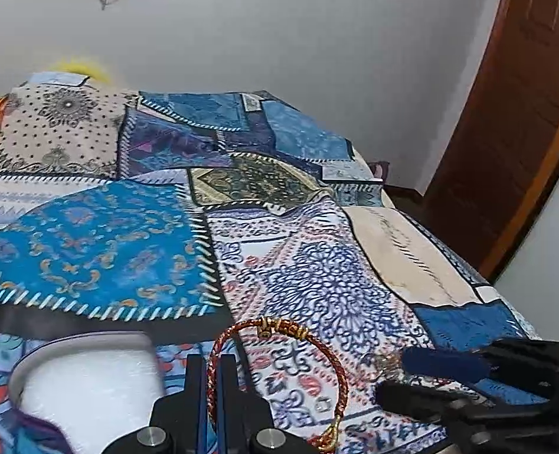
Q: Estimate depth: the patchwork bedspread @ 107,254.
a: 130.6 cm b: 30.3 cm c: 62.9 cm d: 14.6 cm
A: b
Q: Estimate the distance from the camera to the open purple tin @ 89,390.
a: 32.9 cm b: 17.9 cm
A: b
Q: Estimate how far point 298,310 lies from the open purple tin @ 89,390 in the physical scene.
a: 15.9 cm b: 67.8 cm c: 32.9 cm d: 7.7 cm
A: a
Q: Find the distance between point 160,33 and the camera.
a: 242.7 cm b: 126.1 cm
A: b
Q: How much more distant from the viewpoint is point 433,92 than point 298,310?
a: 171.4 cm b: 255.8 cm c: 114.9 cm
A: a
Q: Tell me how far into the scene point 41,149 sits, measured from the camera.
a: 49.1 cm b: 76.9 cm
A: a
Q: Is it point 316,214 or point 88,242 that's farther from the camera?
a: point 88,242 b: point 316,214
A: b
